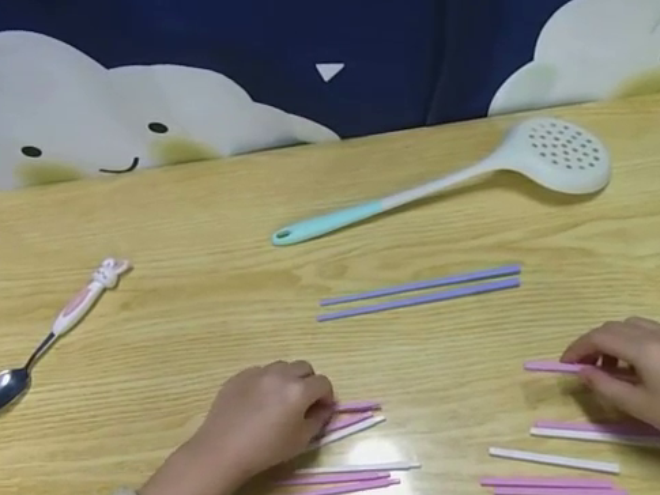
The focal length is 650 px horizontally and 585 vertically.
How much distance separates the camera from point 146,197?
0.67 meters

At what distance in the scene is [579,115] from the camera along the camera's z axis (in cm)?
63.4

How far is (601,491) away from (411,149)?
371 mm

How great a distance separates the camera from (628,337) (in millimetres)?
395

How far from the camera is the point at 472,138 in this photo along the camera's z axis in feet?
2.09

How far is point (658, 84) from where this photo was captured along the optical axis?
0.64m

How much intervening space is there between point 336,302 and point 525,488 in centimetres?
22.0

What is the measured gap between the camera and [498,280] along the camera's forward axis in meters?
0.54

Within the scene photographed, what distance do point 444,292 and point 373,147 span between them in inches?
7.52

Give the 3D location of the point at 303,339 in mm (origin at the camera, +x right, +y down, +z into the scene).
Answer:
(-23, 85, 539)

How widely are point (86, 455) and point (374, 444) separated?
0.23 meters

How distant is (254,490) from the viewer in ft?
1.51

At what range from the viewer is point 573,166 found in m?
0.57

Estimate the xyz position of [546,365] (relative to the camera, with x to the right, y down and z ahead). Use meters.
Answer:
(0.144, 0.088, 0.433)

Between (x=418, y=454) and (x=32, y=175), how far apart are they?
507mm

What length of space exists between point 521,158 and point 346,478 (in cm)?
33.0

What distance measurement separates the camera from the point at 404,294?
55.1 centimetres

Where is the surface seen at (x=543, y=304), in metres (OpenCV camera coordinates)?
(0.171, 0.052, 0.525)
